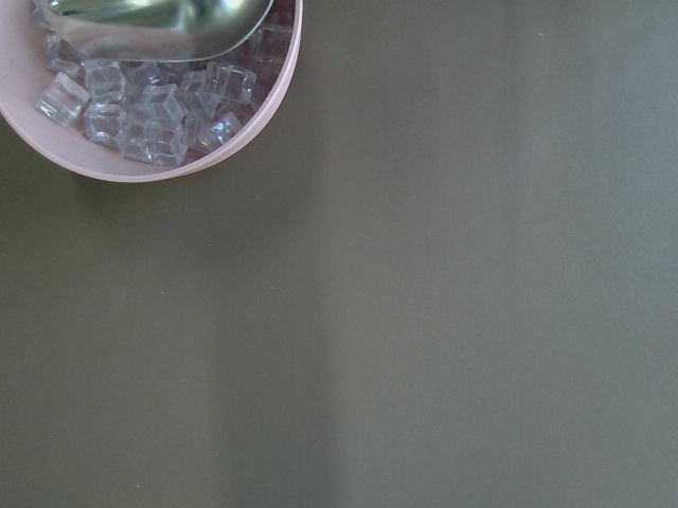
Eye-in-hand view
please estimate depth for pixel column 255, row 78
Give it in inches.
The range from the camera to pixel column 255, row 78 is 12.2 in.

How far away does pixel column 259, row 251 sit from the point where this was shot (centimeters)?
The range from the camera to pixel column 259, row 251 is 37.2 cm.

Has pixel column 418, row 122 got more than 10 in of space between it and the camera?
Yes.

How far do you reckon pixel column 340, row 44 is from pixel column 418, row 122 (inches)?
As the crow flies, pixel column 340, row 44 to pixel column 418, row 122 is 3.2 in.

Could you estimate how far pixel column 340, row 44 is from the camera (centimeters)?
The camera sees pixel column 340, row 44 at a depth of 36.0 cm.

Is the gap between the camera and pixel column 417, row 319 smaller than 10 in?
No.

